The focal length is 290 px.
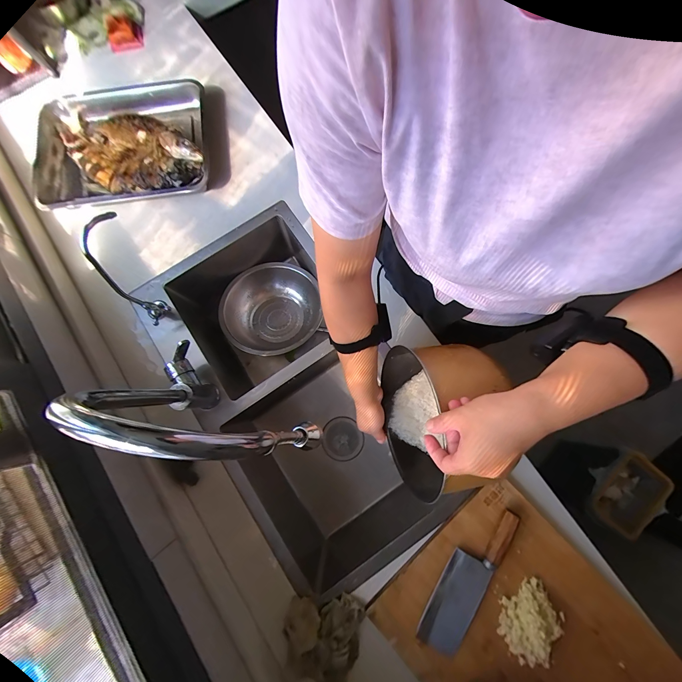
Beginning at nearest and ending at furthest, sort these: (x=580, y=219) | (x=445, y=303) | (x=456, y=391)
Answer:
(x=580, y=219), (x=456, y=391), (x=445, y=303)

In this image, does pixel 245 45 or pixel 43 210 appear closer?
pixel 43 210

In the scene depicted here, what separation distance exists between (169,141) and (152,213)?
163mm

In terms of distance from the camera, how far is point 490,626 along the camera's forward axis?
0.503m

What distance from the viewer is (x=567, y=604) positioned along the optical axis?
1.674 feet

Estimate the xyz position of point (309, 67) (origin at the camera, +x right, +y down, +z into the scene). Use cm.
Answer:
(-2.1, -18.0, 19.3)

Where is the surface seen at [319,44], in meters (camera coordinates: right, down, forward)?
(-0.013, -0.182, 0.179)

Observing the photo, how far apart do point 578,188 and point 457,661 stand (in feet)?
2.318

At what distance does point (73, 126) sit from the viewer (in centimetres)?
67.6

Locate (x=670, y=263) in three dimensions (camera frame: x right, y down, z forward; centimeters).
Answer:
(24.1, -5.7, 21.5)

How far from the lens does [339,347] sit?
47.6 centimetres

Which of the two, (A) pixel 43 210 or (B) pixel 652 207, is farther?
(A) pixel 43 210

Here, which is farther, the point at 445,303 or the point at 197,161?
the point at 197,161

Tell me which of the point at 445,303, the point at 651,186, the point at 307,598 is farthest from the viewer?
the point at 307,598

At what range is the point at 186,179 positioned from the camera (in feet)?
2.155

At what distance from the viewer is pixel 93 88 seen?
0.719 meters

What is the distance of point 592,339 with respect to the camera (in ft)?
0.965

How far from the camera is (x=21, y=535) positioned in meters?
0.403

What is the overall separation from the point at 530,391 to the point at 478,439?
0.067 metres

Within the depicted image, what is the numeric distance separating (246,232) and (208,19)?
23.16 inches

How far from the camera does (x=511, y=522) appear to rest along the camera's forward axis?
50.6 cm

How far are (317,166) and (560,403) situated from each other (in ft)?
1.007

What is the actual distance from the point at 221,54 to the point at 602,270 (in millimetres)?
953
